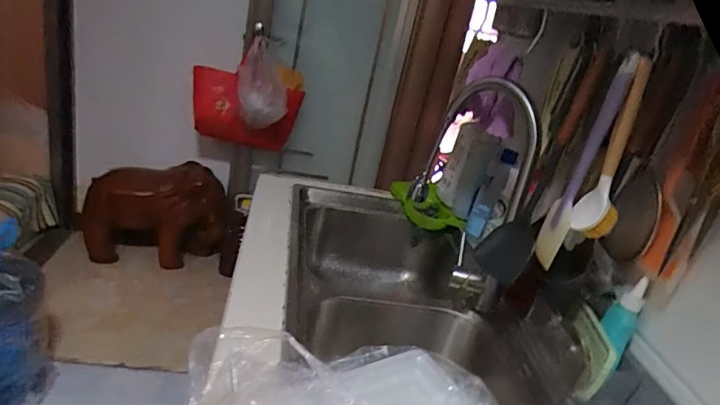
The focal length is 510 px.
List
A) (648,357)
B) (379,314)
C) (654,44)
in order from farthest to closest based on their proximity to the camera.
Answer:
1. (379,314)
2. (648,357)
3. (654,44)

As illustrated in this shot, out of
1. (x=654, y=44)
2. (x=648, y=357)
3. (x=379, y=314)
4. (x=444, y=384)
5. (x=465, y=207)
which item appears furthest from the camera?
(x=465, y=207)

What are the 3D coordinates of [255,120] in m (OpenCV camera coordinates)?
(-0.432, -0.339, 2.087)

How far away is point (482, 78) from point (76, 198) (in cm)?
201.1

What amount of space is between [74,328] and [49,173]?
0.665m

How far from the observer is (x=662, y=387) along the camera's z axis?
0.625 meters

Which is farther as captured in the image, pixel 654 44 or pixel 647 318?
pixel 647 318

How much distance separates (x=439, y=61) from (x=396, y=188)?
103.0 centimetres

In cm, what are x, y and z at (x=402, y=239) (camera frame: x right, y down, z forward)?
(10.4, 9.1, 123.2)

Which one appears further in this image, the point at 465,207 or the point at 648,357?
the point at 465,207

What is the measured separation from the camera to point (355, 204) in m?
1.234

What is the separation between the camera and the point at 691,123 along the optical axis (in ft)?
1.970

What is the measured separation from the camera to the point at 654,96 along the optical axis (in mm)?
631

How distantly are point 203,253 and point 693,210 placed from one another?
81.27 inches

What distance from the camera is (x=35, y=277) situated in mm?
1311

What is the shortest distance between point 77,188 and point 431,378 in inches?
84.20

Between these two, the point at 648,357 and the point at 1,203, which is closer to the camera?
the point at 648,357

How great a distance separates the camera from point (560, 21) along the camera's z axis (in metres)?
0.831

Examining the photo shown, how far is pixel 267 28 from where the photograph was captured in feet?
7.434

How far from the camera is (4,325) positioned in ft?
4.003

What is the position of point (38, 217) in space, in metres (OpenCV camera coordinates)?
(-1.397, 0.066, 2.184)

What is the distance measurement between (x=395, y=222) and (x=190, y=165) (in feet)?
4.816

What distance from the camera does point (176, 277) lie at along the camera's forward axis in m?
2.192
